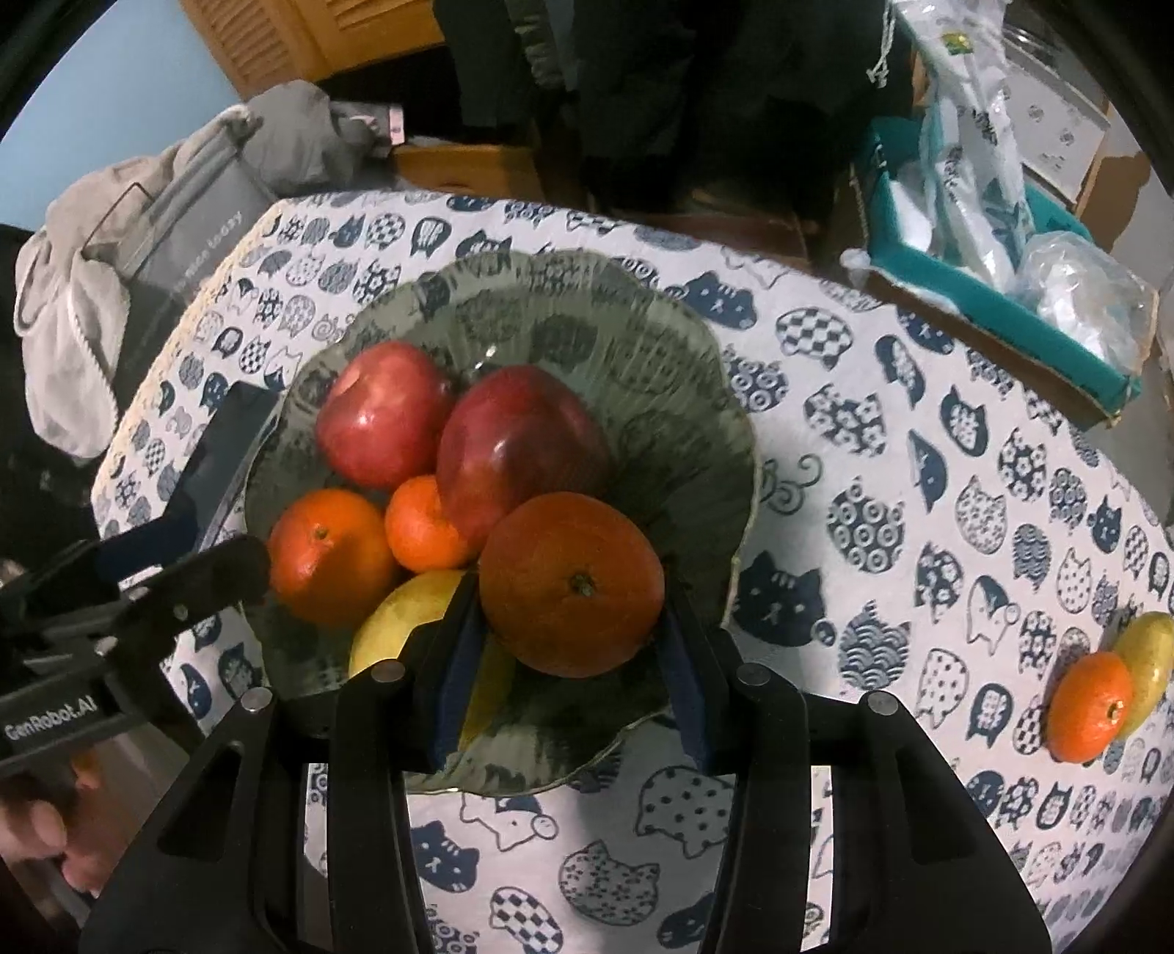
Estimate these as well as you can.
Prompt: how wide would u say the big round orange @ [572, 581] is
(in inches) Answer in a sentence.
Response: The real-world width of the big round orange @ [572, 581] is close to 1.7 inches.

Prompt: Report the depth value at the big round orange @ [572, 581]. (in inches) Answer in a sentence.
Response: The camera is separated from the big round orange @ [572, 581] by 3.7 inches.

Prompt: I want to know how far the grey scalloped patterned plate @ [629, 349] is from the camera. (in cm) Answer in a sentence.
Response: From where the picture was taken, the grey scalloped patterned plate @ [629, 349] is about 21.9 centimetres away.

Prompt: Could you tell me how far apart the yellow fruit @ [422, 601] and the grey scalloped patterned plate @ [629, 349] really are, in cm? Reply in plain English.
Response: Straight-line distance, the yellow fruit @ [422, 601] to the grey scalloped patterned plate @ [629, 349]: 15.2 centimetres.

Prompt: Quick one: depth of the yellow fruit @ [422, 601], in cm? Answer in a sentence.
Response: From the lens, the yellow fruit @ [422, 601] is about 14.8 centimetres away.

